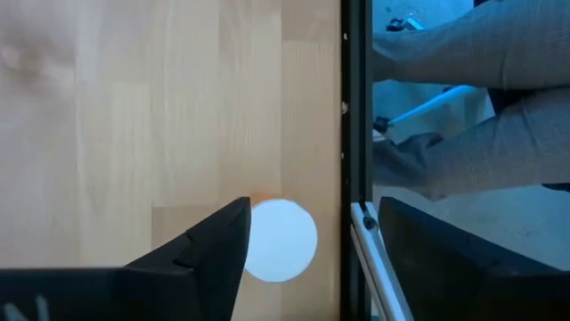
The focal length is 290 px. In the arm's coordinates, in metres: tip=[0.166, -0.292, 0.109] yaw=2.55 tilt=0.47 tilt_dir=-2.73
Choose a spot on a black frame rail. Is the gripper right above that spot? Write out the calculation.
Black frame rail: pixel (357, 87)
Where the gripper would land: (283, 202)
Gap right in the picture ≈ 0.078 m
Gap up in the picture ≈ 0.087 m
Picture right, in the arm's axes = (cos(yaw), sin(yaw)) = (cos(2.55), sin(2.55)) = (-0.830, 0.558)
Picture up, in the arm's axes = (-sin(yaw), cos(yaw)) = (-0.558, -0.830)
Move = gap right × picture right + gap up × picture up = 0.078 × (-0.830, 0.558) + 0.087 × (-0.558, -0.830) = (-0.113, -0.029) m
Target = tip + move = (0.166, -0.292) + (-0.113, -0.029) = (0.053, -0.321) m
Length of the move = √((-0.113)² + (-0.029)²) = 0.117 m
Lined up (within 0.02 m)? 0.117 ≥ 0.02, so no
